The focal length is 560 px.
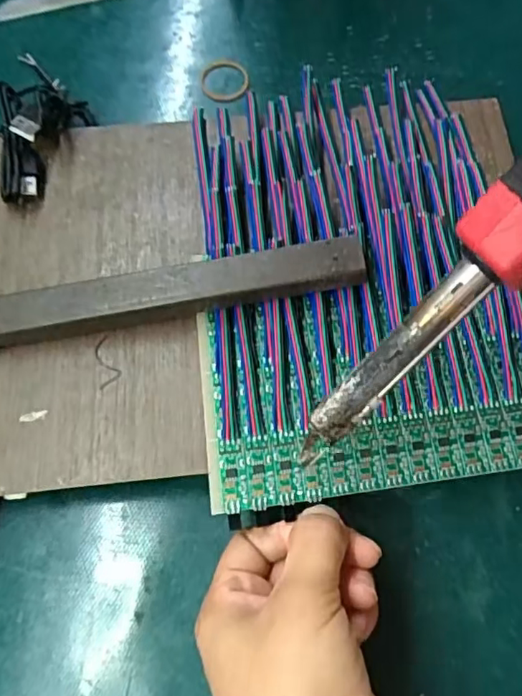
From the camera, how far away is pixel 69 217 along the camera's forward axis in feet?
1.022

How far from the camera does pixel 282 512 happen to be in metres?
0.240

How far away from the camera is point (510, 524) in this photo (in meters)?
0.253

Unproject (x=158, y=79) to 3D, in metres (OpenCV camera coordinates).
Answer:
(-0.064, -0.174, 0.383)

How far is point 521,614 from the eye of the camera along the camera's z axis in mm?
238

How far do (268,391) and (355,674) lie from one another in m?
0.124

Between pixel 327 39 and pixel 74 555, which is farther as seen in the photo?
pixel 327 39

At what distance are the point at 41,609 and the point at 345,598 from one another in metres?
0.144

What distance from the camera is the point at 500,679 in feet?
0.752

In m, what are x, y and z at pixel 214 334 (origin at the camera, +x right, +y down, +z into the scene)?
(-0.021, -0.006, 0.274)

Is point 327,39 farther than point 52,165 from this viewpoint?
Yes

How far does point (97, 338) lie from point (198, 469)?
82 mm

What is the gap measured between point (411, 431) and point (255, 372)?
0.078 metres

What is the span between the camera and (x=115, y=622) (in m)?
0.258

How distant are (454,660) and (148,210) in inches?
10.53

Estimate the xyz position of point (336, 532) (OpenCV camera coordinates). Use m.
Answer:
(0.030, 0.073, 0.212)

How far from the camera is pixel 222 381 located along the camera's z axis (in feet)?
0.867

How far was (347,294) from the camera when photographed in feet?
0.889

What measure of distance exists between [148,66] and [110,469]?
27.4 cm

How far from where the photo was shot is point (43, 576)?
0.271 meters

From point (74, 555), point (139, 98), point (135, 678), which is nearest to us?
point (135, 678)

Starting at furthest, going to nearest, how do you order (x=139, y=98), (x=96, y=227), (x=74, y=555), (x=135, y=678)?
(x=139, y=98) > (x=96, y=227) > (x=74, y=555) > (x=135, y=678)

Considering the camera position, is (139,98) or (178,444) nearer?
(178,444)
